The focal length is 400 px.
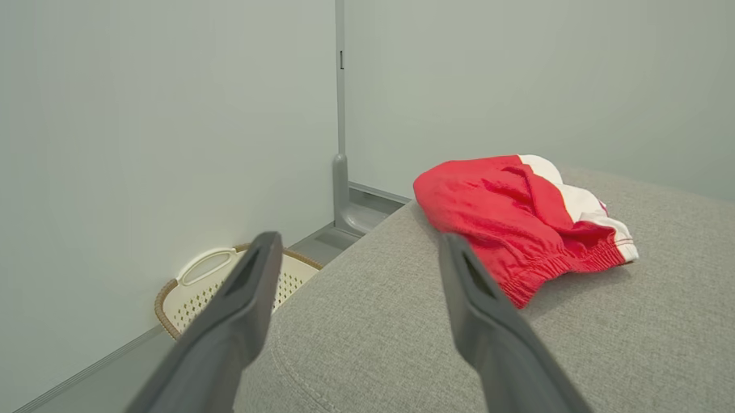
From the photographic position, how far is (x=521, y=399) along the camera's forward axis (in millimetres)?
63

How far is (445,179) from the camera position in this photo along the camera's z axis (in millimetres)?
410

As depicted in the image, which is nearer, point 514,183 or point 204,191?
point 514,183

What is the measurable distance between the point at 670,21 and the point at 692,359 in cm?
65.5

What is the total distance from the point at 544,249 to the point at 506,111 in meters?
0.643

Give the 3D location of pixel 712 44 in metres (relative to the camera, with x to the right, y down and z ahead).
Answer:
(0.560, -0.262, 0.655)

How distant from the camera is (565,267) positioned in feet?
0.920

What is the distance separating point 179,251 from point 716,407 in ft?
2.116

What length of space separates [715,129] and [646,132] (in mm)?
100

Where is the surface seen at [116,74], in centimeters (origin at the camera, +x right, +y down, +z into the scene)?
(-31.4, -16.6, 48.2)

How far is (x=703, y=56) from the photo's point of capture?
66.7 centimetres

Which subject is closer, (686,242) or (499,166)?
(686,242)

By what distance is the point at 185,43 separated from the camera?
54.2 cm

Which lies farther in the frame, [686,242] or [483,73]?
[483,73]

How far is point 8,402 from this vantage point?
18.53 inches

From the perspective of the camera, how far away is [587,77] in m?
0.766

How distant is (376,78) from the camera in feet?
3.293

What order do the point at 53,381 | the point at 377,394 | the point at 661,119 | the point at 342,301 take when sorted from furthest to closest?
the point at 661,119 → the point at 53,381 → the point at 342,301 → the point at 377,394

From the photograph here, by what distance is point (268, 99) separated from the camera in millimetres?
687

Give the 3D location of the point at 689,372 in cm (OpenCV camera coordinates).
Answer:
(19.9, 10.3, 24.2)

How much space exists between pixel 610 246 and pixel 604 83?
22.57 inches

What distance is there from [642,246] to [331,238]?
2.229 feet

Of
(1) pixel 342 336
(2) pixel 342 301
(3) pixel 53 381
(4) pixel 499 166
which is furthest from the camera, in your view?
(3) pixel 53 381
